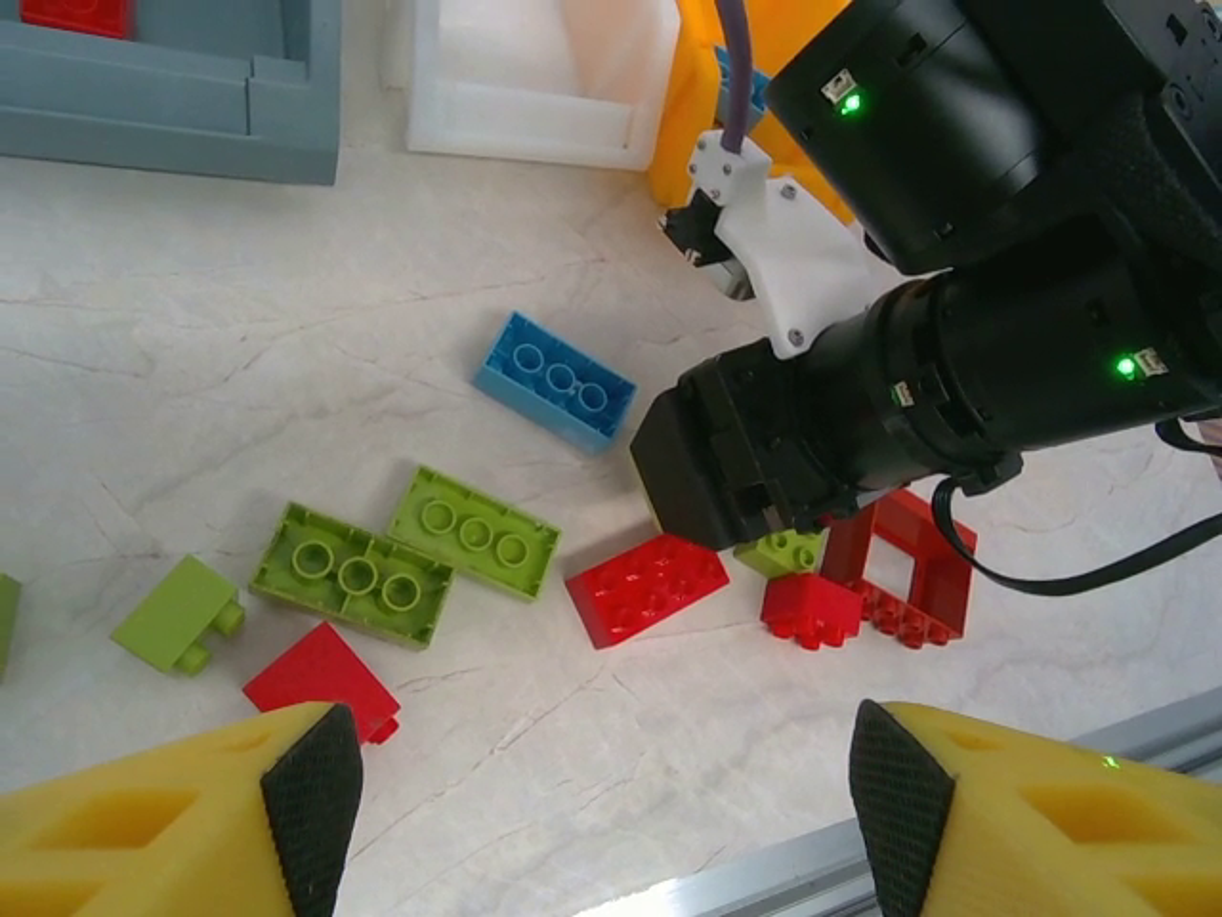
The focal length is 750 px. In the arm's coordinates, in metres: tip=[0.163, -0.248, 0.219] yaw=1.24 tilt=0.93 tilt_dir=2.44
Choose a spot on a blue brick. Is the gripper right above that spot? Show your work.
Blue brick: at (531, 371)
Where the gripper would land: (351, 758)
Offset right in the picture ≈ 0.052 m
Offset up in the picture ≈ 0.150 m
Picture right, in the arm's axes = (cos(yaw), sin(yaw)) = (cos(1.24), sin(1.24)) = (0.325, 0.946)
Picture up, in the arm's axes = (-sin(yaw), cos(yaw)) = (-0.946, 0.325)
Move = offset right * picture right + offset up * picture up = 0.052 * (0.325, 0.946) + 0.150 * (-0.946, 0.325) = (-0.125, 0.098) m
Target = tip + move = (0.163, -0.248) + (-0.125, 0.098) = (0.038, -0.150) m
Distance to move = sqrt((-0.125)^2 + 0.098^2) = 0.159 m
Lined up (within 0.02 m)? 0.159 >= 0.02, so no
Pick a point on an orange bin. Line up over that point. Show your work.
Orange bin: at (697, 106)
Where the gripper would land: (351, 758)
Offset right in the picture ≈ 0.112 m
Offset up in the picture ≈ 0.281 m
Picture right, in the arm's axes = (cos(yaw), sin(yaw)) = (cos(1.24), sin(1.24)) = (0.325, 0.946)
Picture up, in the arm's axes = (-sin(yaw), cos(yaw)) = (-0.946, 0.325)
Move = offset right * picture right + offset up * picture up = 0.112 * (0.325, 0.946) + 0.281 * (-0.946, 0.325) = (-0.229, 0.197) m
Target = tip + move = (0.163, -0.248) + (-0.229, 0.197) = (-0.066, -0.051) m
Distance to move = sqrt((-0.229)^2 + 0.197^2) = 0.302 m
Lined up before the move (within 0.02 m)? 0.302 >= 0.02, so no
